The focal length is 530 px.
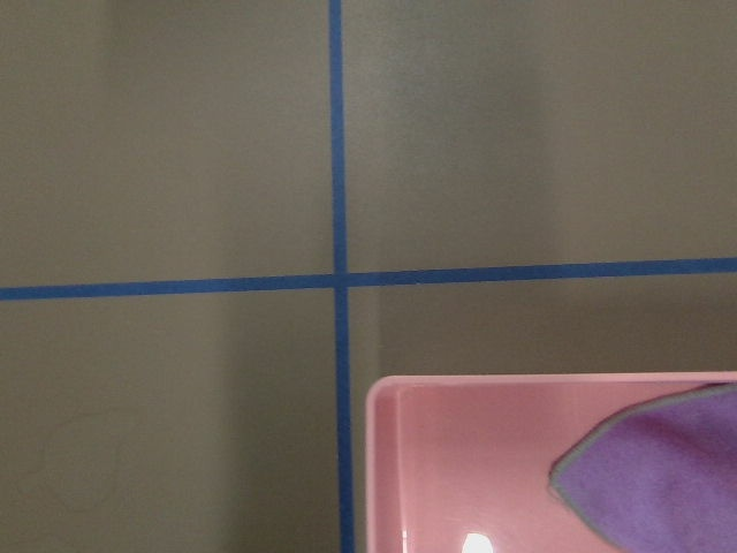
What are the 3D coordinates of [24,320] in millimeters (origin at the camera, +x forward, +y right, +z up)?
(413, -268, -36)

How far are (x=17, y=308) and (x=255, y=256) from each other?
0.193m

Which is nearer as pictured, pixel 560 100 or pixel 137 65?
pixel 560 100

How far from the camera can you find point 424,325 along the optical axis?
0.381m

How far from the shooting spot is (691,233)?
37.1 cm

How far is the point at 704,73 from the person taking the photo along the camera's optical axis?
0.385 metres

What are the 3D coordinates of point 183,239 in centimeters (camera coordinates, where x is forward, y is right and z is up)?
(40.8, -14.3, 2.7)

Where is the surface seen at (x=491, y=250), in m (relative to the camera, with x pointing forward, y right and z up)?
(0.384, 0.087, 0.017)

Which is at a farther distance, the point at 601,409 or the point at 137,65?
the point at 137,65

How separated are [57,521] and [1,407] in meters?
0.096

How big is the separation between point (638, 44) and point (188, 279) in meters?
0.379

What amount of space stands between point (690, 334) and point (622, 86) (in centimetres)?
18.4

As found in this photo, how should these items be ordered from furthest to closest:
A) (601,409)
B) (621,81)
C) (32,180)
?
(32,180) > (621,81) > (601,409)

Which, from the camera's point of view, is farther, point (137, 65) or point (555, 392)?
point (137, 65)

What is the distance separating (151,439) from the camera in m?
0.390

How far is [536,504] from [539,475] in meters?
0.019

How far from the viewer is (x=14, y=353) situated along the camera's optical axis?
41.0 centimetres

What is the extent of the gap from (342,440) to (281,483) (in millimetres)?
53

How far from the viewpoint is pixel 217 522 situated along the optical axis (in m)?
0.378

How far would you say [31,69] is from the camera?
442 millimetres

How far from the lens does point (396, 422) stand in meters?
0.367

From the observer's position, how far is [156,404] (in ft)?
1.291

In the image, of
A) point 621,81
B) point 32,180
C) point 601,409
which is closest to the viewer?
point 601,409
